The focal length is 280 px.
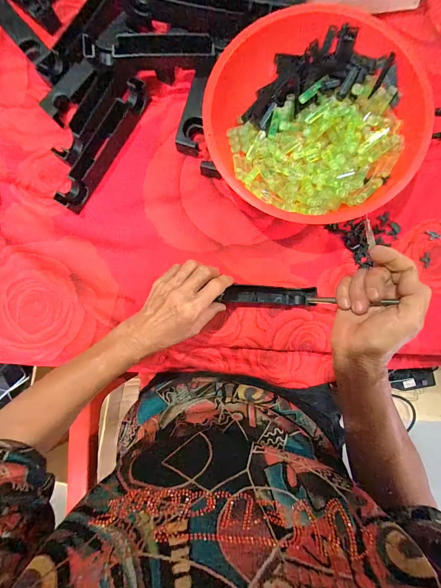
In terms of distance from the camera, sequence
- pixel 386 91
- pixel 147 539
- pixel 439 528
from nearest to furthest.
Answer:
pixel 147 539 < pixel 439 528 < pixel 386 91

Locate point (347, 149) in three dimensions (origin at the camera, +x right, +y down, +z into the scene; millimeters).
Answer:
(153, -172, 347)

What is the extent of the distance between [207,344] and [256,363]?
0.08 metres

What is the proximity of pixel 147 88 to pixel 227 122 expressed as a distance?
0.13m

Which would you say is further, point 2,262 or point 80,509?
point 2,262

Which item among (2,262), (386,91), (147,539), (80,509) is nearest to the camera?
(147,539)

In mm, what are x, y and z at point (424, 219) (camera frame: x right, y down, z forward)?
(277, -100, 386)

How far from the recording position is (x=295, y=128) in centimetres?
37.3

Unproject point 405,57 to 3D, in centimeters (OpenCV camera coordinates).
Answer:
(20.8, -26.4, 33.1)

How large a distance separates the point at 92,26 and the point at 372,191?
41.9 cm

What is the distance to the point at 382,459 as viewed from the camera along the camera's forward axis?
0.28 meters

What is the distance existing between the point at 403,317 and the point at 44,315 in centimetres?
43.4

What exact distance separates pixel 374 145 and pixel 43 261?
45.0 cm

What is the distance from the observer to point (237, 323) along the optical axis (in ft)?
1.24

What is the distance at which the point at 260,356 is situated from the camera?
408mm

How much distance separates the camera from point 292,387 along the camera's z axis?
1.314ft

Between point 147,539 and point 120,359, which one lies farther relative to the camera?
point 120,359

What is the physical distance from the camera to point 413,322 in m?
0.25

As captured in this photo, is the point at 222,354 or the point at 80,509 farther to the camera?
the point at 222,354

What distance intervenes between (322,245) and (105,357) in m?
0.31

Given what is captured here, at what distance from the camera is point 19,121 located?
0.42m

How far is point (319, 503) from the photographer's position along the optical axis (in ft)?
0.69

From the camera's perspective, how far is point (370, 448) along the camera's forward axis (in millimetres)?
285
